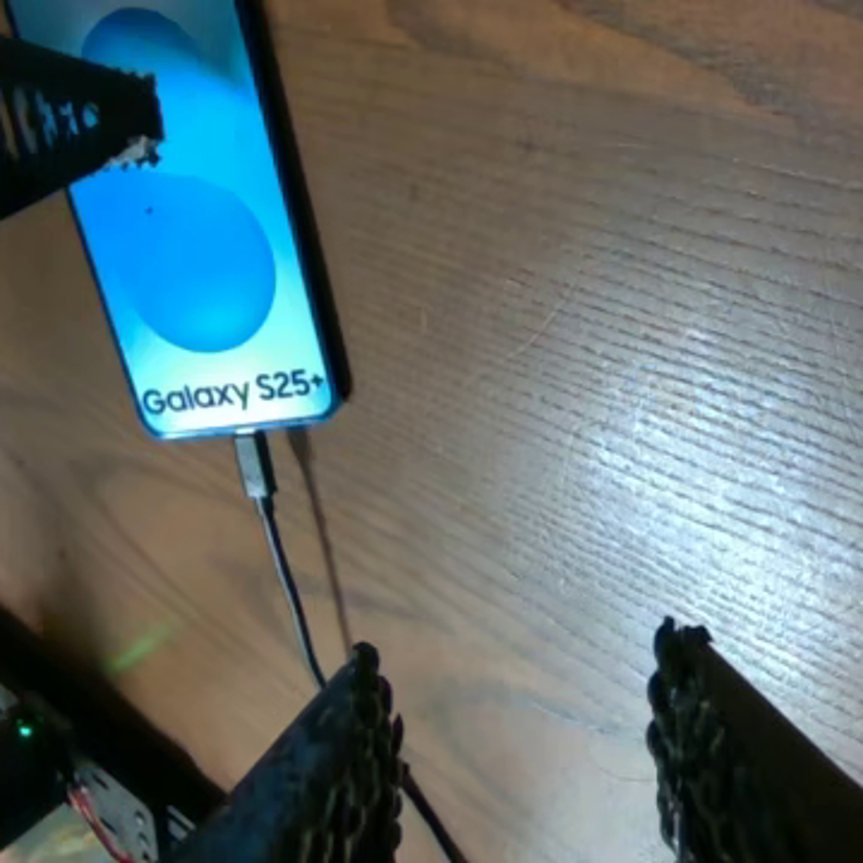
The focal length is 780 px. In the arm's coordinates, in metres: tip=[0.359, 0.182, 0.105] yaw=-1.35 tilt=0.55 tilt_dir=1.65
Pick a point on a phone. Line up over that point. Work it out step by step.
Phone: pixel (197, 226)
Going straight down, the gripper lands at: (749, 428)
Error right in the picture: about -0.168 m
Error up in the picture: about 0.040 m
Picture right, in the arm's axes = (cos(yaw), sin(yaw)) = (cos(-1.35), sin(-1.35)) = (0.219, -0.976)
Picture up, in the arm's axes = (-sin(yaw), cos(yaw)) = (0.976, 0.219)
Move = error right * picture right + error up * picture up = -0.168 * (0.219, -0.976) + 0.040 * (0.976, 0.219) = (0.002, 0.173) m
Target = tip + move = (0.359, 0.182) + (0.002, 0.173) = (0.361, 0.355) m
Length of the move = sqrt(0.002^2 + 0.173^2) = 0.173 m
Already lined up (within 0.02 m)? 0.173 >= 0.02, so no
